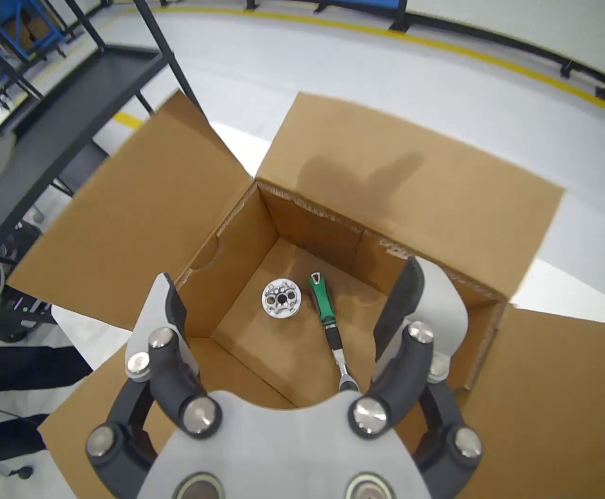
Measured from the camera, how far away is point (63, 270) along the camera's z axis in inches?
7.18

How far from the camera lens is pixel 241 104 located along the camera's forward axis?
4.900 ft

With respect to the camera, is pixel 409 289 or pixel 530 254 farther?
pixel 530 254

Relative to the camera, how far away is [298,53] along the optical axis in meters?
1.605

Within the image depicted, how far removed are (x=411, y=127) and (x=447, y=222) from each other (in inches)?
4.41

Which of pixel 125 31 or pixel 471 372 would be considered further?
pixel 125 31

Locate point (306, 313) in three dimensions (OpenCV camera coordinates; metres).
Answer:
(0.025, 0.094, 0.377)

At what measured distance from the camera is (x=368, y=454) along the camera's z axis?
0.172 ft

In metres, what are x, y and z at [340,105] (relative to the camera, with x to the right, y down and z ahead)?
(0.060, -0.184, 0.267)

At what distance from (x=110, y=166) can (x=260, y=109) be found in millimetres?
1530

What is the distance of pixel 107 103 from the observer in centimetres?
51.0

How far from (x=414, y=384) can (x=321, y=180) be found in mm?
232

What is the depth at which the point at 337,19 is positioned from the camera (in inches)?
66.70

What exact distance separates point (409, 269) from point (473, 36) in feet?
7.716

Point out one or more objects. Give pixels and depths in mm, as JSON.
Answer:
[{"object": "green-handled ratchet wrench", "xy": [326, 321], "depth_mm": 349}]

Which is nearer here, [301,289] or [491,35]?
[301,289]

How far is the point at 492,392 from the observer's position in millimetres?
179

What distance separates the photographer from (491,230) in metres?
0.209
